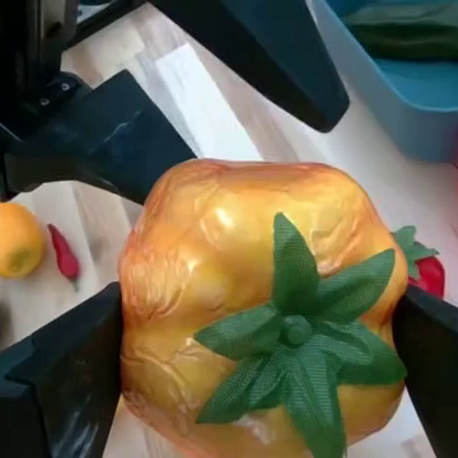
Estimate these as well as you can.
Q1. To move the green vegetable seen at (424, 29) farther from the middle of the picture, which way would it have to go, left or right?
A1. right

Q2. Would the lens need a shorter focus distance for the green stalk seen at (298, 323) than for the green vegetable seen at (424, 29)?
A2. yes

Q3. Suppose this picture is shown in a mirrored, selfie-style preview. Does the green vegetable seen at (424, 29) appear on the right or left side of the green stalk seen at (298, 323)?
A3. left

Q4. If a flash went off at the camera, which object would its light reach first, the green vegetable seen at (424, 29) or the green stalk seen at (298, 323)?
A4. the green stalk

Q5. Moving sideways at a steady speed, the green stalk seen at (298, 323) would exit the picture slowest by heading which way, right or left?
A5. left

